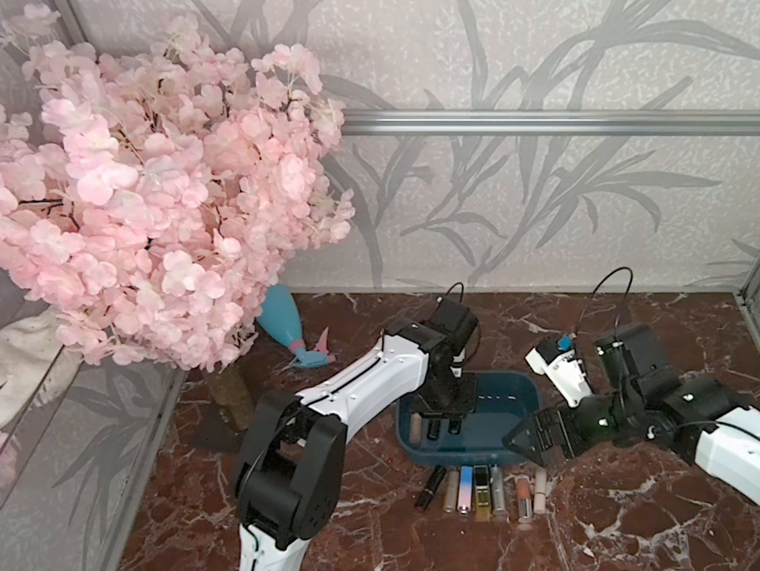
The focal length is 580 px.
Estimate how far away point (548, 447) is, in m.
0.695
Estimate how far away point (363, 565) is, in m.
0.873
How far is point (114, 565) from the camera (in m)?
0.893
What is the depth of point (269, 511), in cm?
57.5
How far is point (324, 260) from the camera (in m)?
1.216
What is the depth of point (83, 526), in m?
0.907
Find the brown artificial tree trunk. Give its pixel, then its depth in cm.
(227, 386), 91.9 cm
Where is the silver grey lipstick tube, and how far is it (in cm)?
(497, 478), 94.4 cm
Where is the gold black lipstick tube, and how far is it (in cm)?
(481, 473), 95.1 cm
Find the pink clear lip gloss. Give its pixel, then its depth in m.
(523, 484), 0.942 m
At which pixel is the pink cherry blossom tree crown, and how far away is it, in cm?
(158, 240), 64.9 cm
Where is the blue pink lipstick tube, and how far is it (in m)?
(465, 474), 0.948 m
